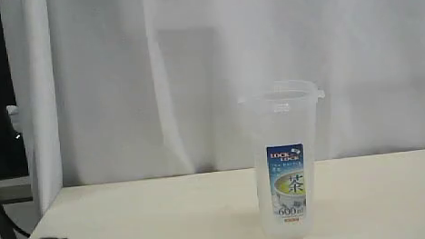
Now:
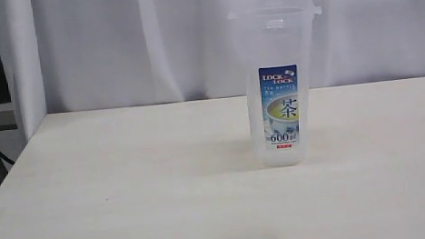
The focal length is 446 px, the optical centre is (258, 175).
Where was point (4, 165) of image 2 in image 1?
[17, 237]
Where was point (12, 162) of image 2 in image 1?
[27, 234]
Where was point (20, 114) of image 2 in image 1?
[37, 188]
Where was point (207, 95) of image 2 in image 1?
[217, 168]
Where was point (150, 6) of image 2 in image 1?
[164, 88]
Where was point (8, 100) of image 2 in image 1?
[26, 173]
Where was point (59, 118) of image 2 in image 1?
[74, 192]
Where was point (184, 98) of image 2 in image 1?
[195, 170]
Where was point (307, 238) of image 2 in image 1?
out of view
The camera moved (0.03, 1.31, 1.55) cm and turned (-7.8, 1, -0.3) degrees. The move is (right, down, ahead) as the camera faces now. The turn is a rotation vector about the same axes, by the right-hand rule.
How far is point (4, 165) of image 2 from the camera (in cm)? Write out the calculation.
In image 1: (17, 237)
Lens distortion: too large to triangulate
Estimated depth ≈ 71.1 cm
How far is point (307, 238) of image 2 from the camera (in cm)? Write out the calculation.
In image 1: out of view, so can't triangulate
Estimated depth ≈ 39.9 cm
